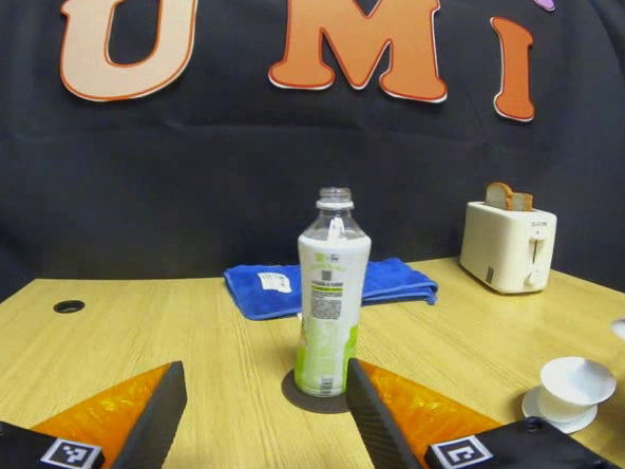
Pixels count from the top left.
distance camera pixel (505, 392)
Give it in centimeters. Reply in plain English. Pixel (505, 392) is at a depth of 28.1 cm.
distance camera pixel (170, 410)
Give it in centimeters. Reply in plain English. Pixel (170, 410) is at a depth of 11.0 cm.
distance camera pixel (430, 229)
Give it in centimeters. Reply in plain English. Pixel (430, 229) is at a depth of 69.9 cm.
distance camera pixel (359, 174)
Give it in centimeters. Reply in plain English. Pixel (359, 174) is at a depth of 64.2 cm.
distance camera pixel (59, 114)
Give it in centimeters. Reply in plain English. Pixel (59, 114) is at a depth of 45.3 cm.
